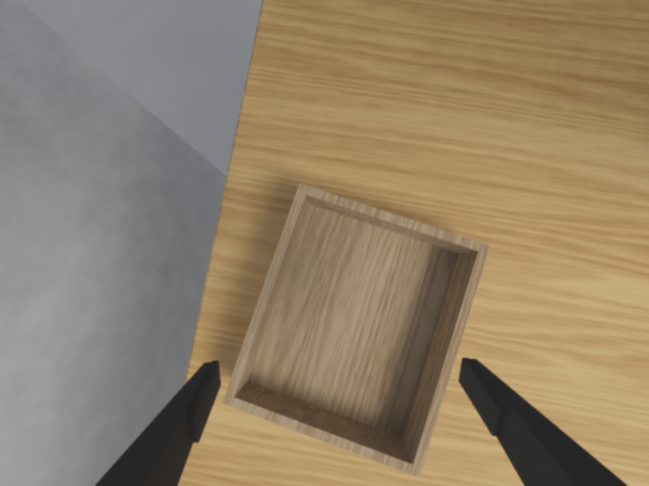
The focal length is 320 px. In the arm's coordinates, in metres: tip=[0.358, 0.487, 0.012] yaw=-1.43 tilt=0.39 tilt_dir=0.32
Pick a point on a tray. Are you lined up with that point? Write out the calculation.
Tray: pixel (358, 328)
Where the gripper would land: (339, 330)
Gap right in the picture ~ 0.011 m
Gap up in the picture ~ 0.001 m
Picture right, in the arm's axes = (cos(yaw), sin(yaw)) = (cos(-1.43), sin(-1.43)) = (0.140, -0.990)
Picture up, in the arm's axes = (-sin(yaw), cos(yaw)) = (0.990, 0.140)
Move = gap right * picture right + gap up * picture up = 0.011 * (0.140, -0.990) + 0.001 * (0.990, 0.140) = (0.003, -0.011) m
New position = tip + move = (0.358, 0.487) + (0.003, -0.011) = (0.361, 0.476) m
Length of the move = sqrt(0.003**2 + (-0.011)**2) = 0.011 m
Lined up (within 0.02 m)? 0.011 < 0.02, so yes
